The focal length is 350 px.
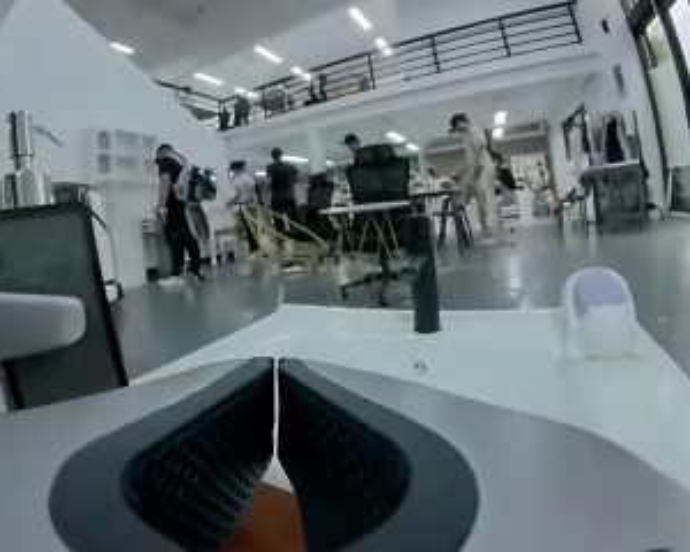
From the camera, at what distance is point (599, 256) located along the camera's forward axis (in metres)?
2.77

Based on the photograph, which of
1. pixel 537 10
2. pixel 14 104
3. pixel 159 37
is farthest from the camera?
pixel 159 37

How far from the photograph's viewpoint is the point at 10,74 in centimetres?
193.5

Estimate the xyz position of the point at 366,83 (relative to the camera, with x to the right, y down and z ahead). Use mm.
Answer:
(524, -3658, 6071)

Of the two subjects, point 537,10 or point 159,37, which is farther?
point 159,37

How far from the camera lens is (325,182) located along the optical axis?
4124 millimetres

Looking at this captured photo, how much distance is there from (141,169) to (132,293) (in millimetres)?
1641

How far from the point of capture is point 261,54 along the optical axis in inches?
257.68

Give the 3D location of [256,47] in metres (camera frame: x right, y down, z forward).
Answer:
(-1.847, -4.978, 6.335)

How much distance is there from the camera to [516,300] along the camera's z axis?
213.9cm

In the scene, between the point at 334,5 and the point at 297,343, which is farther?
the point at 334,5

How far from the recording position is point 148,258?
12.390 feet

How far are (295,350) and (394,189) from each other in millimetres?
2233

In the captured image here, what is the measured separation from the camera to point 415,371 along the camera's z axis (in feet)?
1.50

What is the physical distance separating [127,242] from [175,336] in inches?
77.95

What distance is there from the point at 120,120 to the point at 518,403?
181.43 inches

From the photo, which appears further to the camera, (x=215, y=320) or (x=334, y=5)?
(x=334, y=5)

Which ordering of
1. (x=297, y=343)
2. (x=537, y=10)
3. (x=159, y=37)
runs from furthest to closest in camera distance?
(x=159, y=37)
(x=537, y=10)
(x=297, y=343)

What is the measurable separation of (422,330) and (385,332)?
60mm

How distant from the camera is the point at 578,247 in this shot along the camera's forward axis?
3.28 meters

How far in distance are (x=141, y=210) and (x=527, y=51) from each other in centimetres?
631.4

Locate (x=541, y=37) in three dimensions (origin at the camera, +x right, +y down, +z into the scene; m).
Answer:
(3.470, -3.692, 4.653)

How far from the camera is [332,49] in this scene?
626.4 cm
